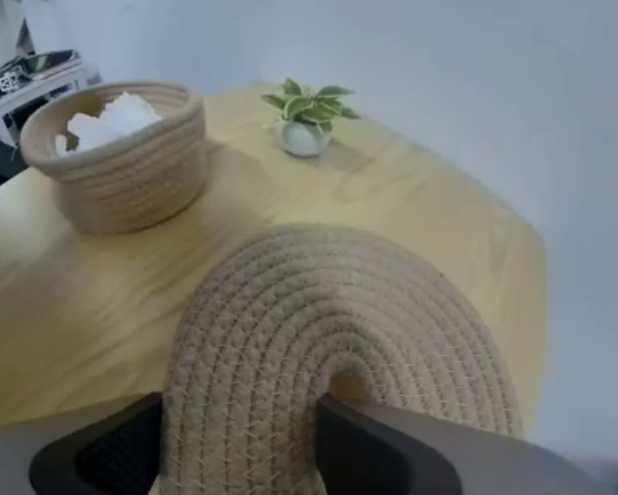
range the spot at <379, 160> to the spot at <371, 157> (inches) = 0.4
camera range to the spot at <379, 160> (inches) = 12.5
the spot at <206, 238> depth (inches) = 7.0
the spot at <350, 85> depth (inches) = 16.1
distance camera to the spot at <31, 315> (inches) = 3.8
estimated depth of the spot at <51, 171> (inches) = 3.9
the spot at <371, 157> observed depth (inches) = 12.6
